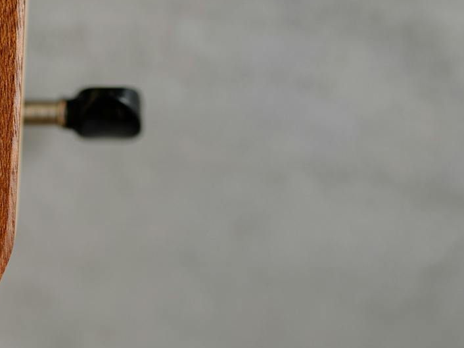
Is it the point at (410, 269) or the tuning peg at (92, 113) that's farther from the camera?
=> The point at (410, 269)
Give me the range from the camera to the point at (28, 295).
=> Approximately 0.218 meters
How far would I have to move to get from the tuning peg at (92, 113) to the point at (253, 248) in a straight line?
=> Approximately 0.054 meters
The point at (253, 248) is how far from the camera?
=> Approximately 0.219 meters
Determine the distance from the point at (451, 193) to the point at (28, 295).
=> Approximately 0.094 meters
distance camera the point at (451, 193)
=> Approximately 0.221 meters
